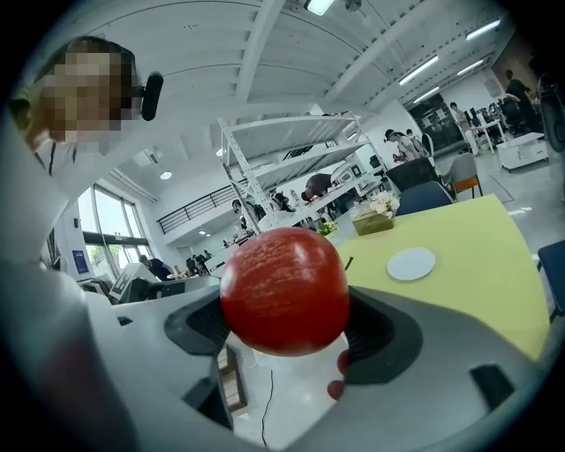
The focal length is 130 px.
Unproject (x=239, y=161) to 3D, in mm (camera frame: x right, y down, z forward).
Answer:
(-333, -432, 873)

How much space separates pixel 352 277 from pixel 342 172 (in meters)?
1.510

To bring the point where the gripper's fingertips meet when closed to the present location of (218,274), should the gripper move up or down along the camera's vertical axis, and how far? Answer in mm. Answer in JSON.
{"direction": "down", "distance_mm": 748}

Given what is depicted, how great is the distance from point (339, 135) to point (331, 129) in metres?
0.472

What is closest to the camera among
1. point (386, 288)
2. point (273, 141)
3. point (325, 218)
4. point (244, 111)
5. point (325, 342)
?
point (325, 342)

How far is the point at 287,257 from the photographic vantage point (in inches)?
2.44

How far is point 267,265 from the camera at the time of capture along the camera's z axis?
6.1 centimetres

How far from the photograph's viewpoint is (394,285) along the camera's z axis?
0.996 feet

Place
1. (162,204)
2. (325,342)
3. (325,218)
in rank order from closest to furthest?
(325,342) → (325,218) → (162,204)

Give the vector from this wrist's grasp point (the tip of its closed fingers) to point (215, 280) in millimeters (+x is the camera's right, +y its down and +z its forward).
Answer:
(-81, 20, 41)

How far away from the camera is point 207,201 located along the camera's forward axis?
602.3cm

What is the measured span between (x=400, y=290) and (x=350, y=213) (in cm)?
167.5

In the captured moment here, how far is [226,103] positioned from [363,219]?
2110 millimetres

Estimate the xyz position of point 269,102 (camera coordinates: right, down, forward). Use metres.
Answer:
(-0.257, -1.817, 1.630)

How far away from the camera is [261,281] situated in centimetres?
5.7

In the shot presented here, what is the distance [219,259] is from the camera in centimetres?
200.3

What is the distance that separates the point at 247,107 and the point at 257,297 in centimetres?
225.1

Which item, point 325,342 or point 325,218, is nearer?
point 325,342

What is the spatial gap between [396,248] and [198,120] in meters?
2.254

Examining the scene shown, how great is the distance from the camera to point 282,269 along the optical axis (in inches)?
2.31

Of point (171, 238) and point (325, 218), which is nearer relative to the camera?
point (325, 218)

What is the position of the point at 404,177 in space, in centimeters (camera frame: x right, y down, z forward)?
(114.3, -42.5, 100.5)

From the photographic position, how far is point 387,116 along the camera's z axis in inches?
131.30

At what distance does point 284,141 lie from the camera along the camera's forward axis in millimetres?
1538

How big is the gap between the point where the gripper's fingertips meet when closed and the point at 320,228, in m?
1.115

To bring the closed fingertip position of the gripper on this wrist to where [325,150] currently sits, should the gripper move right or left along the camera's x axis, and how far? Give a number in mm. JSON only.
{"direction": "right", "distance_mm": 397}

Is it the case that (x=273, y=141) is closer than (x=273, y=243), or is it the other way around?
(x=273, y=243)
